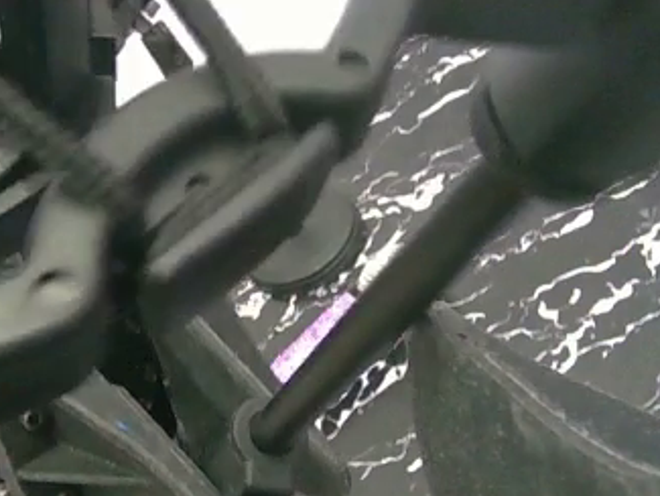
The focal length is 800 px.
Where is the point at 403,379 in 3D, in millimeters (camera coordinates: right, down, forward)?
(48, 90, 569)

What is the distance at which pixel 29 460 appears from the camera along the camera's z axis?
0.223 m

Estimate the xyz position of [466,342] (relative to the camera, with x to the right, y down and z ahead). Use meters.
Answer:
(0.019, 0.014, 0.122)

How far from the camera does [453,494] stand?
12.5 cm

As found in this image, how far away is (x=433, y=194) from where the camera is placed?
0.672 meters

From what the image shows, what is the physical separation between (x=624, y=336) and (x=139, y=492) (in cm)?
38.5

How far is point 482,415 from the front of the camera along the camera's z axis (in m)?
0.112

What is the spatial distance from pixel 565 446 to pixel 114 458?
0.153m

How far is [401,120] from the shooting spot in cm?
74.7

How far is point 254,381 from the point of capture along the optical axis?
0.225m

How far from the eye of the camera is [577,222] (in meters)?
0.591

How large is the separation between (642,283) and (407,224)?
187 mm

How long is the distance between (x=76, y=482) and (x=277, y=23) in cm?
70.0

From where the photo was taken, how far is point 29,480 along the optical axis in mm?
225

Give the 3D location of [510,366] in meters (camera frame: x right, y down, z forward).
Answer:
(0.024, 0.016, 0.111)

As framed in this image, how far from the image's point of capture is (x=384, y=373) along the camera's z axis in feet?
1.902
